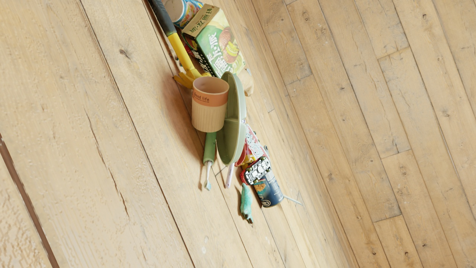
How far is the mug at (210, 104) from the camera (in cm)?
80.4
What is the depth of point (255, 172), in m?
0.996
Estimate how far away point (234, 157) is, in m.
0.879
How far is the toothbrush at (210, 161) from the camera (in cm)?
81.6
